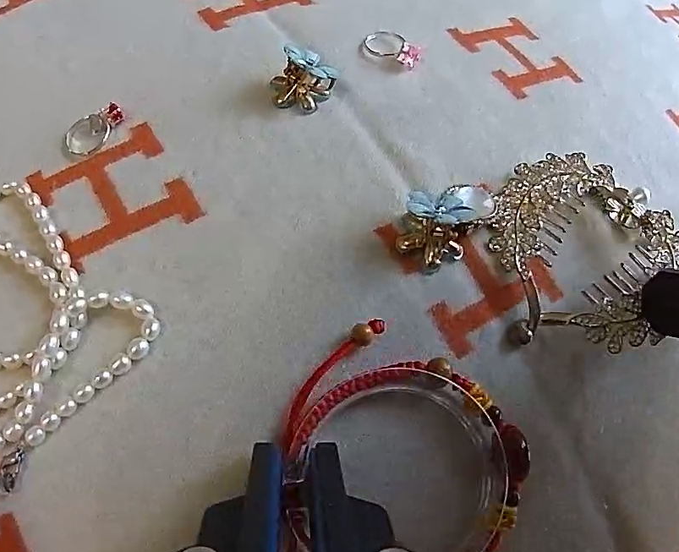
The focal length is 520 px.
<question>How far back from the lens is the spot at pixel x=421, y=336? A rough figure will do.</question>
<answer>14 cm</answer>
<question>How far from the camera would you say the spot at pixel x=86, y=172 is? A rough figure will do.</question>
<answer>15 cm</answer>
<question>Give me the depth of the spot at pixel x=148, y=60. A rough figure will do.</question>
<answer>18 cm</answer>
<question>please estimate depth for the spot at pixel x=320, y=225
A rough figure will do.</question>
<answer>16 cm</answer>
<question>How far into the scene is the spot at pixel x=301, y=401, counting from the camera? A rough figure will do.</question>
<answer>13 cm</answer>
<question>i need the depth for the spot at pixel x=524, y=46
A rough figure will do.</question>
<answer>21 cm</answer>
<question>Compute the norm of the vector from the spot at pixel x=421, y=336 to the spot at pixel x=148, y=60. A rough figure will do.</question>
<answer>14 cm</answer>
